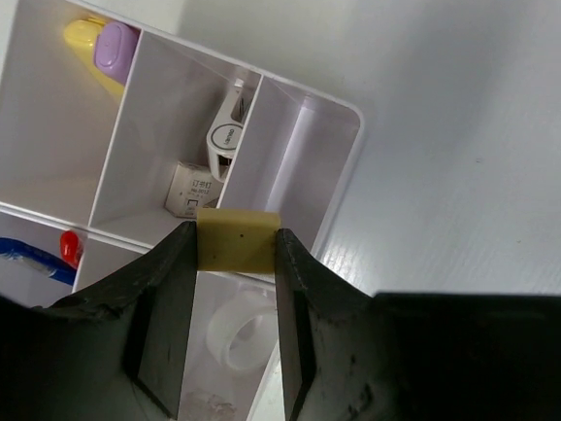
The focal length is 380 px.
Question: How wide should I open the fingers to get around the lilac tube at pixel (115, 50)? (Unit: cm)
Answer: 1.7 centimetres

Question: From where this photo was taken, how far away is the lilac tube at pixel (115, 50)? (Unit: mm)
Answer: 160 millimetres

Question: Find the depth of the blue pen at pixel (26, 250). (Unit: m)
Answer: 0.178 metres

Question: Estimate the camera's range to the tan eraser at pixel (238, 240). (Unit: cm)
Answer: 14.5 centimetres

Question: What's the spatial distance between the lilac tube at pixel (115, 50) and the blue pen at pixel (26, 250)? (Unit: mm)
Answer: 102 millimetres

